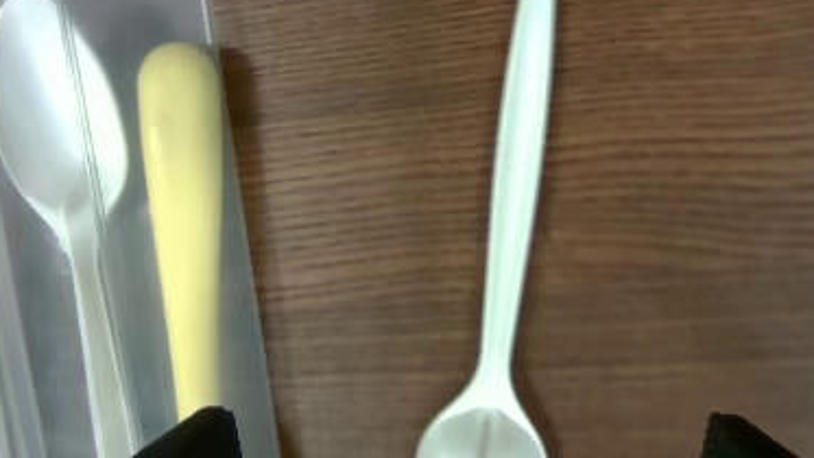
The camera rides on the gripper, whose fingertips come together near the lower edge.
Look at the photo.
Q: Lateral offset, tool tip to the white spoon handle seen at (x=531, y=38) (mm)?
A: 15 right
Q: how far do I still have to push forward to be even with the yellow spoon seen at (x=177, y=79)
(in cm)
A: 10.5
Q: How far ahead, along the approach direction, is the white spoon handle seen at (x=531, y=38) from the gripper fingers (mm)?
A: 105
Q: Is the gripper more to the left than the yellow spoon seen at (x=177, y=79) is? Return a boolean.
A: false
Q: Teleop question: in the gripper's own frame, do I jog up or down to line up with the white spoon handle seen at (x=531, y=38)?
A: up
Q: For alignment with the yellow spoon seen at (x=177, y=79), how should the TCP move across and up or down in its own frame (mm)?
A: 76 left, 20 up
